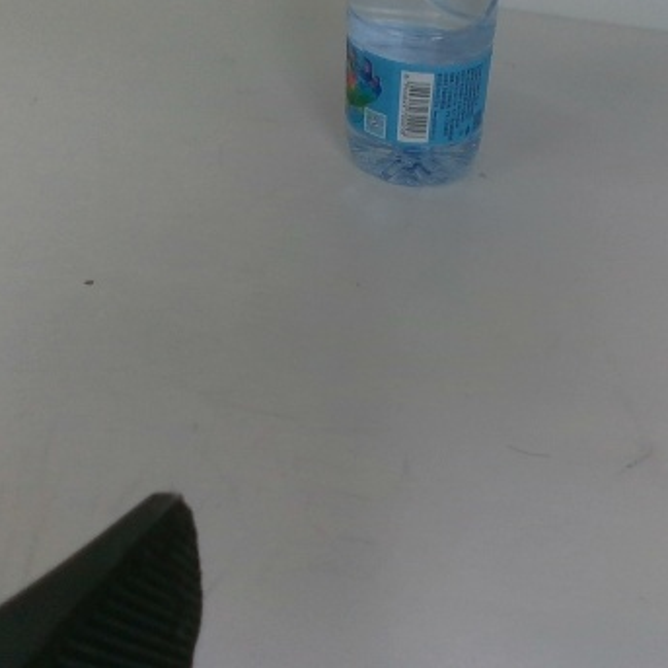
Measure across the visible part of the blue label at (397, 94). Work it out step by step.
True size ≈ 6.1 cm
Edges: (346, 92), (486, 100)
Size in the image = sqrt((486 - 346)^2 + (100 - 92)^2) = 140 px
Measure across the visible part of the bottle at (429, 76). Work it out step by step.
True size ≈ 6.0 cm
Edges: (347, 76), (487, 76)
Size in the image = 487 - 347 = 140 px
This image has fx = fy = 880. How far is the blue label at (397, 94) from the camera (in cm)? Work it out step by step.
Depth = focal length * true size / size in the image = 880 * 6.1 / 140 = 38.3 cm
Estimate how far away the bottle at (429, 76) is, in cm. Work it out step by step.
Depth = focal length * true size / size in the image = 880 * 6.0 / 140 = 37.7 cm
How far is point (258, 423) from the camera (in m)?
0.290
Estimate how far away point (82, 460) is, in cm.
27.3
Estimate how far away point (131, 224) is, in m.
0.362
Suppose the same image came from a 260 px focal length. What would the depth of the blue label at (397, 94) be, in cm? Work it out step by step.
Depth = focal length * true size / size in the image = 260 * 6.1 / 140 = 11.3 cm
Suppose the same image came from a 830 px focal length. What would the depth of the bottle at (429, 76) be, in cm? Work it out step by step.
Depth = focal length * true size / size in the image = 830 * 6.0 / 140 = 35.6 cm
